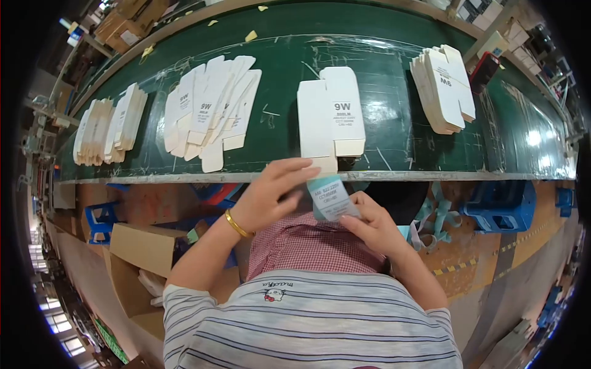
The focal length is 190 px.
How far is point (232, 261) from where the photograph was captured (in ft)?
3.465

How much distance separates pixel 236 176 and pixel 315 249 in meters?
0.227

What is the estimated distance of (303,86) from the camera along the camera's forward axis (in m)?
0.352

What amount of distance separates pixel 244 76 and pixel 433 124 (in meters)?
0.477

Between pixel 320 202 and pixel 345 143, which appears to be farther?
pixel 345 143

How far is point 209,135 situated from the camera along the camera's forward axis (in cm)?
40.1

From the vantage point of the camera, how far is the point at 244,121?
404mm

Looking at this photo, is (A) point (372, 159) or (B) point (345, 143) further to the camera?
(A) point (372, 159)

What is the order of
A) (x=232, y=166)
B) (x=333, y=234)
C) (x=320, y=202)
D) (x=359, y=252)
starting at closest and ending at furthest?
(x=320, y=202)
(x=359, y=252)
(x=333, y=234)
(x=232, y=166)

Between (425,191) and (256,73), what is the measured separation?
589 mm

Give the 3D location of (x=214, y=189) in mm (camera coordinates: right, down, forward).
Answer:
(-342, 26, 669)

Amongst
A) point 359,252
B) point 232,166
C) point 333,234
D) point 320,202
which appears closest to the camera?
point 320,202

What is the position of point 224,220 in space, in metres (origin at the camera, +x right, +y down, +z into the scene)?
(-0.125, 0.061, 0.276)

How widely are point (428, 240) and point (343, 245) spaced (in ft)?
3.481

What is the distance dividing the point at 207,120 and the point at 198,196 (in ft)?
1.245

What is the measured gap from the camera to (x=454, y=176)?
0.364 m

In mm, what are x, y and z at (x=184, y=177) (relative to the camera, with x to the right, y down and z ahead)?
(-296, -12, 401)

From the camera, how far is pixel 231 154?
0.404m

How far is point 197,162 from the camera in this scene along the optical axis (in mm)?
405

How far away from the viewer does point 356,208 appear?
275 millimetres

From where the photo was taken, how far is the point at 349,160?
385 millimetres

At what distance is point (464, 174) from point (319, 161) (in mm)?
389
